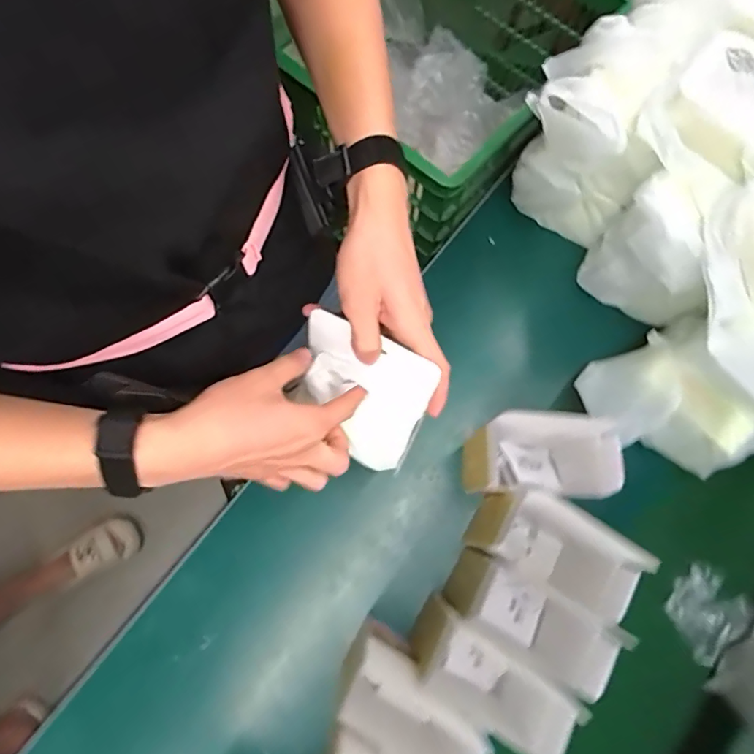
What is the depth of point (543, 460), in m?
0.533
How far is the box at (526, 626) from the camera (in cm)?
53.8
